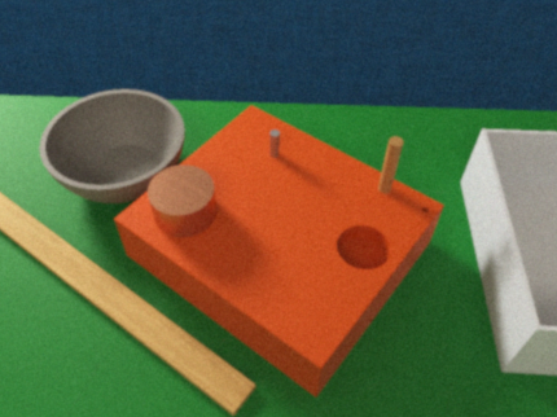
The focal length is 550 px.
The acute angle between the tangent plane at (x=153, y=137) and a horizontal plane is 52°.
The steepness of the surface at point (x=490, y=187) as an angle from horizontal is 89°.
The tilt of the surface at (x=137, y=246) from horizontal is 90°.
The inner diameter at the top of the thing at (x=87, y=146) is 0.095 m.
